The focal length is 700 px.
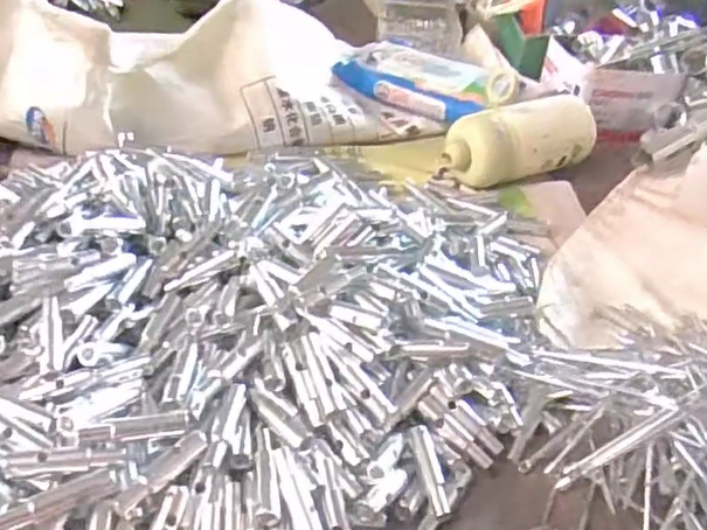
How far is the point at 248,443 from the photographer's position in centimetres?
35.8

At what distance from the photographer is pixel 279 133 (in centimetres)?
65.6

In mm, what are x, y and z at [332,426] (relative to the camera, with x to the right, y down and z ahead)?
(-11, 85, 371)

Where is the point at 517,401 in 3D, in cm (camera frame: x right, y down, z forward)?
(10.0, 8.3, 42.8)

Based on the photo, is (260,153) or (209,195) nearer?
(209,195)

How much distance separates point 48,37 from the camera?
56.7cm

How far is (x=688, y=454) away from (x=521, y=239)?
0.248m

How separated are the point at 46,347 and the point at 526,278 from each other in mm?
331

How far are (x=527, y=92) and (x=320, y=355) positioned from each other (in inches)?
19.88

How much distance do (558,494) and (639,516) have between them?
42mm

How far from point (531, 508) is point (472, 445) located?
44 millimetres

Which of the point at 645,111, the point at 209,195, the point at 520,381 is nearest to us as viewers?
the point at 520,381

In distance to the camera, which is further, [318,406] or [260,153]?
[260,153]

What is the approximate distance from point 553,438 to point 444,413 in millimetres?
68

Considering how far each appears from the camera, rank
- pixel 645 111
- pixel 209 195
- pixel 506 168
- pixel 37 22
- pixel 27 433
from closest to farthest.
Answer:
pixel 27 433, pixel 209 195, pixel 37 22, pixel 506 168, pixel 645 111

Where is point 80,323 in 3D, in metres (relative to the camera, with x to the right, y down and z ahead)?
(-0.158, 0.034, 0.408)

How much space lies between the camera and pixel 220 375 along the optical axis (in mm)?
370

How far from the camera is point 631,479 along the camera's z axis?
37.5cm

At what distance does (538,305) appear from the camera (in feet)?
1.598

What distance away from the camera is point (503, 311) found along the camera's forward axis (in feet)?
1.519

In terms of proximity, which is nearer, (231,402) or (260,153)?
(231,402)

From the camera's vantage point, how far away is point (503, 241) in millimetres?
578

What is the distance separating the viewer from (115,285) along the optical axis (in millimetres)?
432
